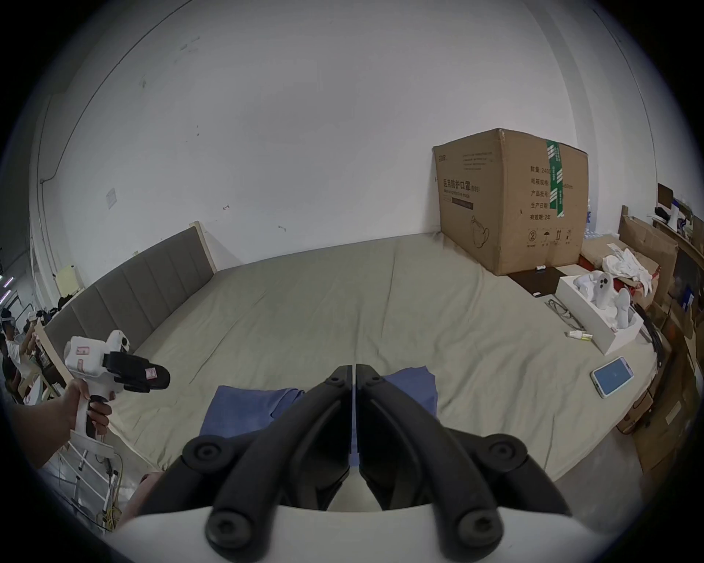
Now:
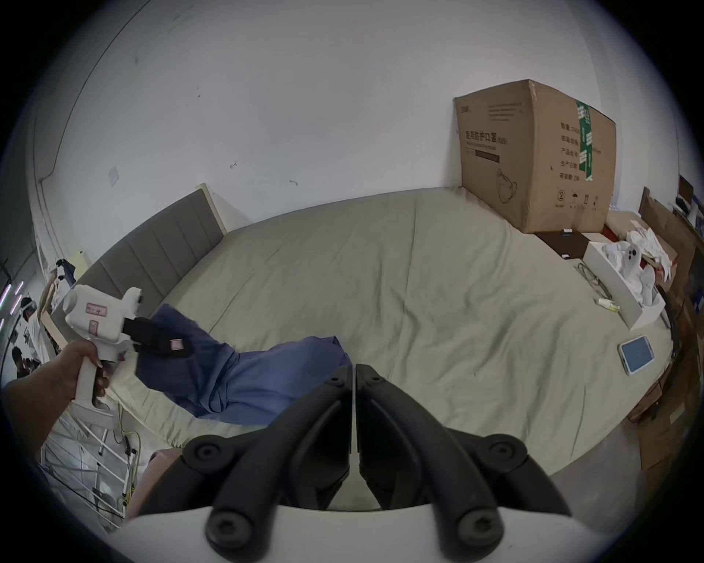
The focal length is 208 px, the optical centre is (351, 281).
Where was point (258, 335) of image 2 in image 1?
[246, 376]
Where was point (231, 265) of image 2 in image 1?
[220, 306]
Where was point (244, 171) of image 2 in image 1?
[236, 213]
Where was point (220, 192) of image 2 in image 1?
[212, 231]
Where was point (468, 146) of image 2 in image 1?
[446, 194]
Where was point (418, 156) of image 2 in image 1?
[399, 204]
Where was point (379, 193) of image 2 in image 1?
[362, 240]
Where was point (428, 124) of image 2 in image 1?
[409, 173]
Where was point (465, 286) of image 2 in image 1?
[435, 332]
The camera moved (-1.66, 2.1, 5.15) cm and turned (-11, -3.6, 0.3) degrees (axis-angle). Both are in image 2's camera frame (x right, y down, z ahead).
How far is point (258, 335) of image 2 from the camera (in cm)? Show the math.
Match in image 1: (246, 376)
Lens distortion: too large to triangulate
Estimated depth ≈ 41.7 cm
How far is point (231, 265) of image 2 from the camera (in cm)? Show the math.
Match in image 1: (220, 306)
Lens distortion: too large to triangulate
Estimated depth ≈ 74.9 cm
